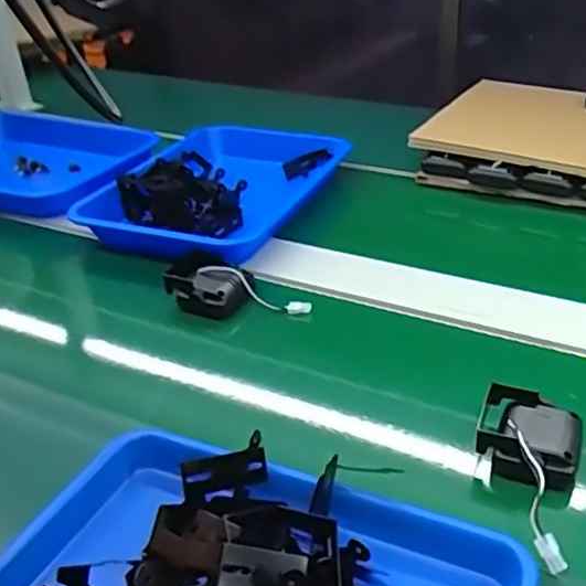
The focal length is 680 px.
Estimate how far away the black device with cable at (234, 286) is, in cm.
73.2
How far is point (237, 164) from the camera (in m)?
0.92
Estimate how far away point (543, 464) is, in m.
0.50
